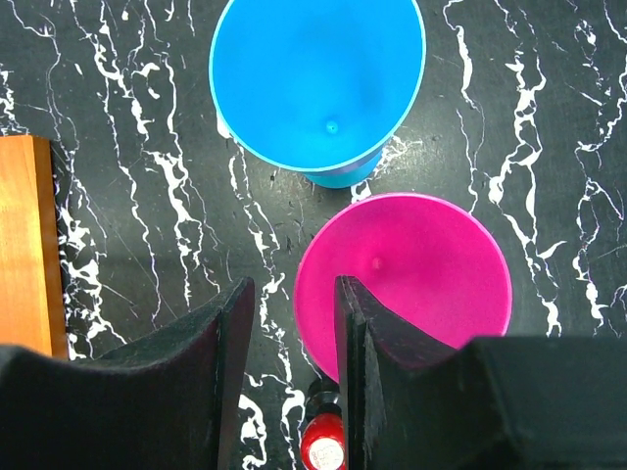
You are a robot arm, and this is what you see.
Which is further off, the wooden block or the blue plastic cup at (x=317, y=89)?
The wooden block is farther.
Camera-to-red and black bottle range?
Approximately 9.8 inches.
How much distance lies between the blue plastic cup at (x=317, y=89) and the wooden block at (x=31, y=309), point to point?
The distance is about 11.6 inches.
